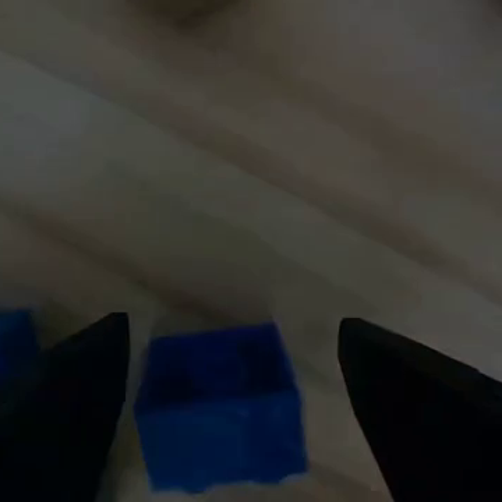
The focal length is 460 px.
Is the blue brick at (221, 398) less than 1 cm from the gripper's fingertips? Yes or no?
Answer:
no
